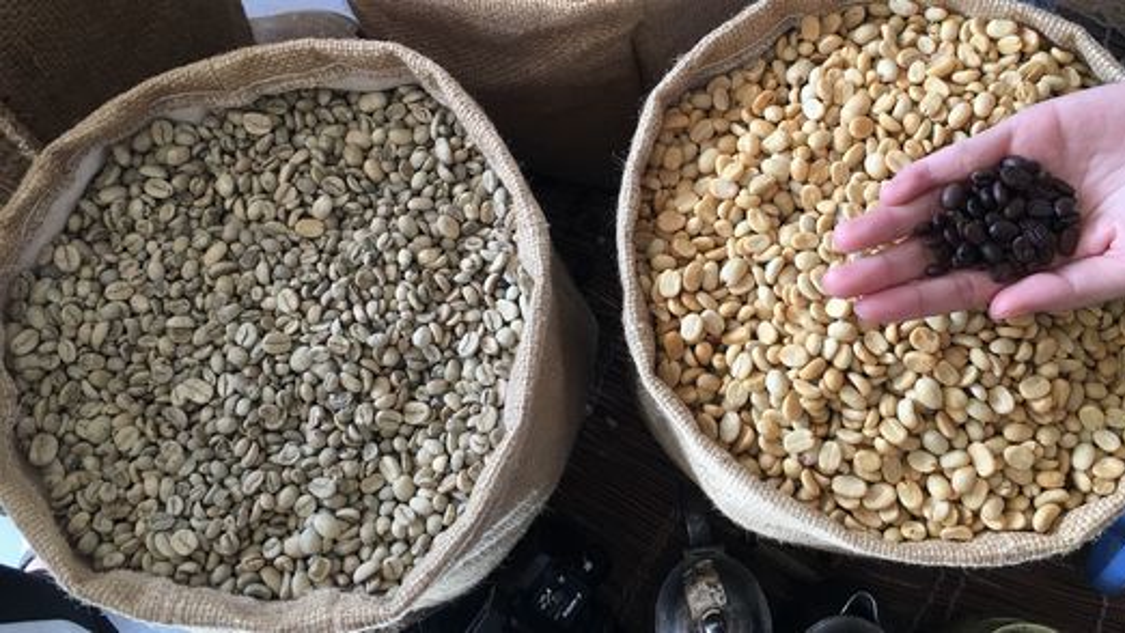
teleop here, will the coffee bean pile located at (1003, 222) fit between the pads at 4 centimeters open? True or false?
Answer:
false
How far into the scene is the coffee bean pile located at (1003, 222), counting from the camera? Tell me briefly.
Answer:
Close to 72.0 centimeters.
